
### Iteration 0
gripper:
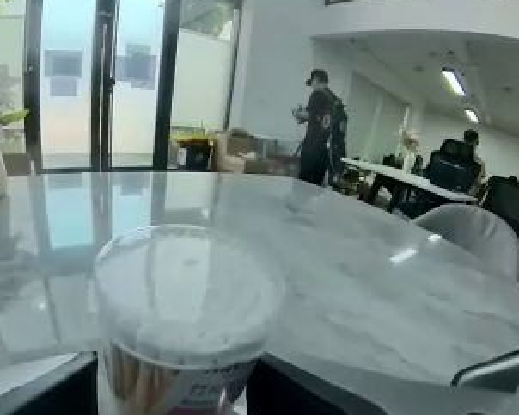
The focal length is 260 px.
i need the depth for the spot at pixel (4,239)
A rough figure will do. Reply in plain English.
Maybe 16 cm.

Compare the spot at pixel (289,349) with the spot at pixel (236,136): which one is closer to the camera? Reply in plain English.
The spot at pixel (289,349) is the nearer one.


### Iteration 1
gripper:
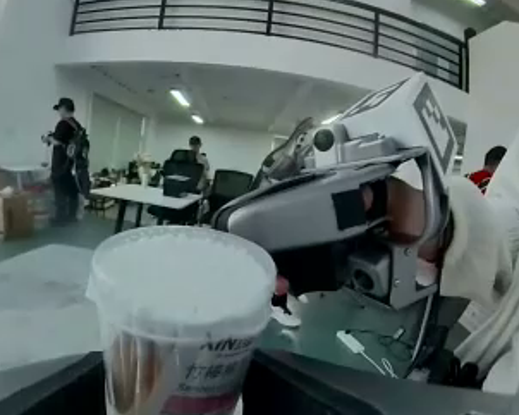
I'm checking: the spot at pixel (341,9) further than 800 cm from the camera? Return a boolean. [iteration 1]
False

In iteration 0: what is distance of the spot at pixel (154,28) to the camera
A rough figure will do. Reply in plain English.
Its depth is about 254 cm.

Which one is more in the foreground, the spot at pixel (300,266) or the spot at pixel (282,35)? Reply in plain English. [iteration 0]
The spot at pixel (300,266) is closer.

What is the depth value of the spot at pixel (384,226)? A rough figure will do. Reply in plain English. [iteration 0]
45 cm, roughly.

